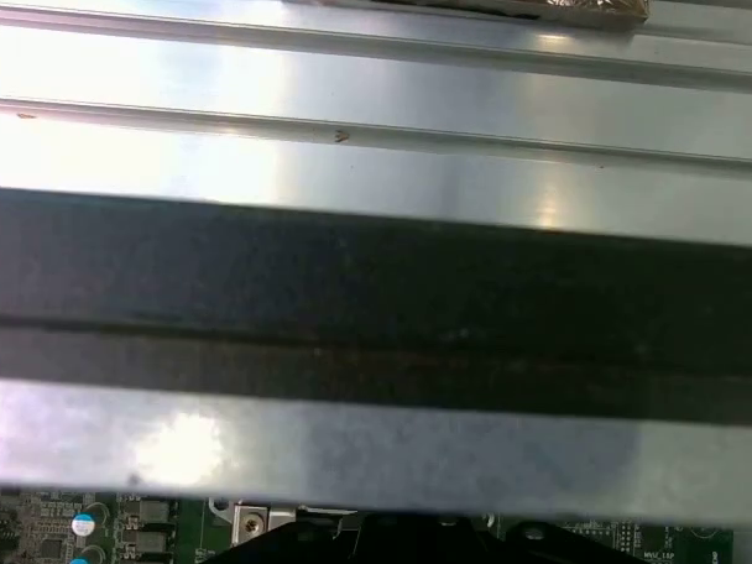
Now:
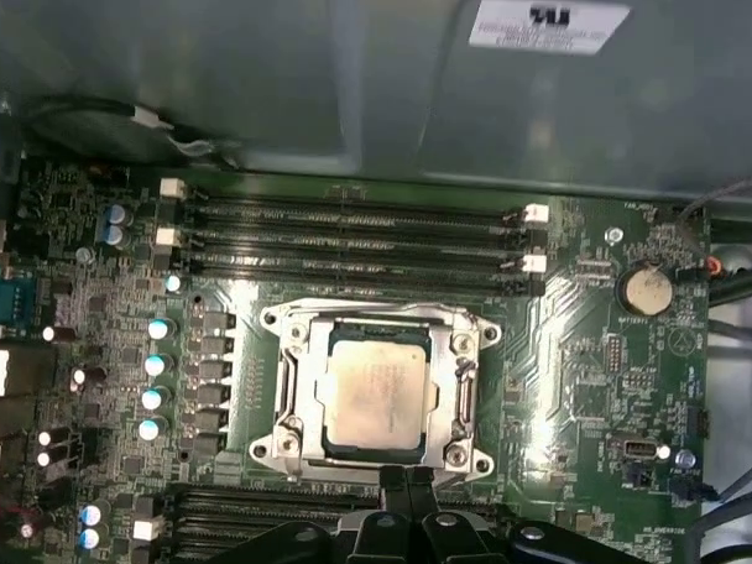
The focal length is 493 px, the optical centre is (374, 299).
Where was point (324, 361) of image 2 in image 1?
hidden
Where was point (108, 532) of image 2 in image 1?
out of view
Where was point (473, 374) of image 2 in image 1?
out of view
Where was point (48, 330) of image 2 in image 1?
out of view
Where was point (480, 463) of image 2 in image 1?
out of view
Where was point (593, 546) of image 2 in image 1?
on the gripper
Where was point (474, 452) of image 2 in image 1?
out of view
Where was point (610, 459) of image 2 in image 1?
out of view
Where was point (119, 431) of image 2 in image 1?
out of view
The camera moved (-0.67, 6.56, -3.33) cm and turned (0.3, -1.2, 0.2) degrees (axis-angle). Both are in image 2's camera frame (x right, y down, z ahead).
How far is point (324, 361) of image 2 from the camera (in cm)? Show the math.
In image 1: hidden, so can't triangulate
Estimated depth ≈ 20.2 cm
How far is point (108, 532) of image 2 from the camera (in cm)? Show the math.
In image 1: out of view, so can't triangulate
Estimated depth ≈ 20.1 cm
